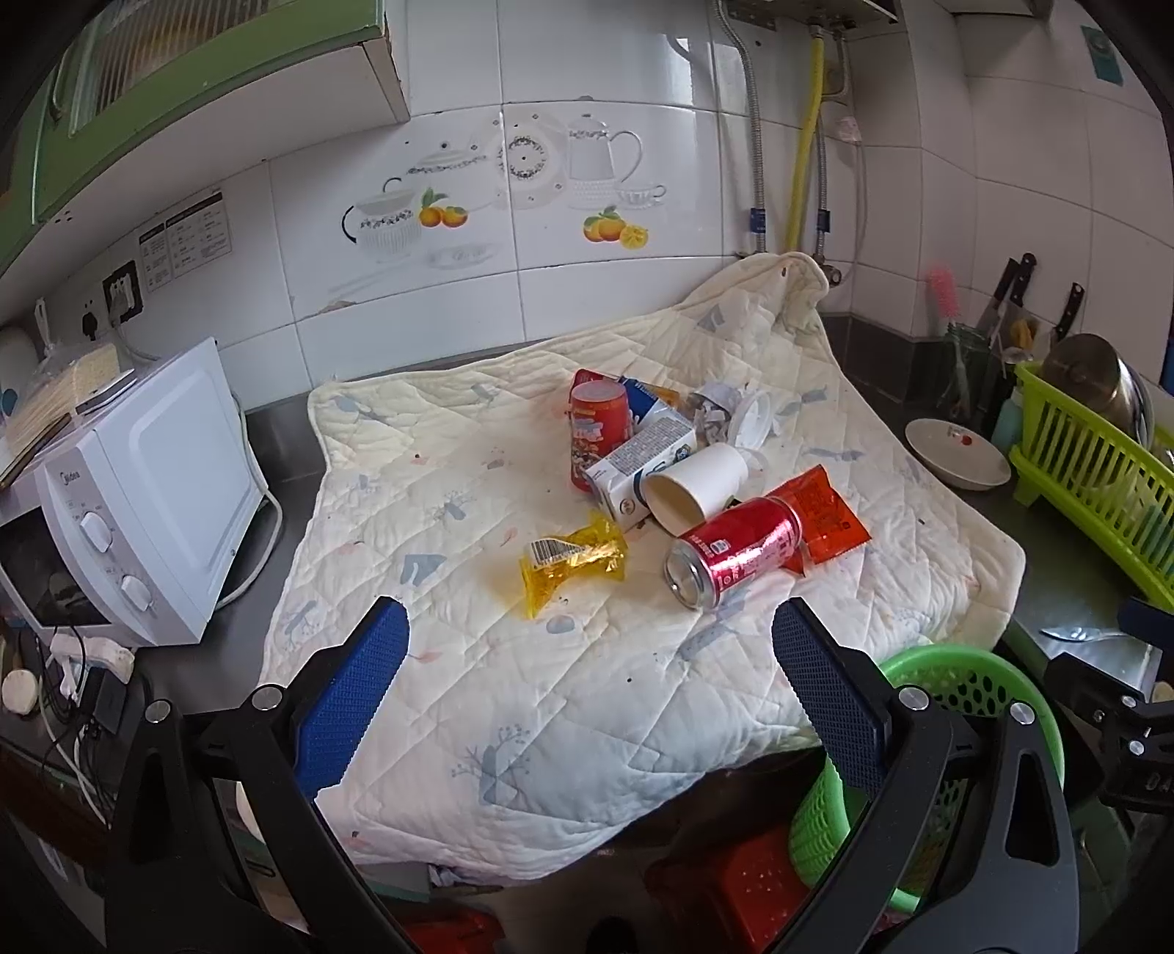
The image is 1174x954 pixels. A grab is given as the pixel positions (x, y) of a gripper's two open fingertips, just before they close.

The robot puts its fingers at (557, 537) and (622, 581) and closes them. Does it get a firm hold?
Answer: Yes

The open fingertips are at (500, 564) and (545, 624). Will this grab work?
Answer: No

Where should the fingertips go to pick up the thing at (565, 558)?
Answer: [[558, 533], [588, 599]]

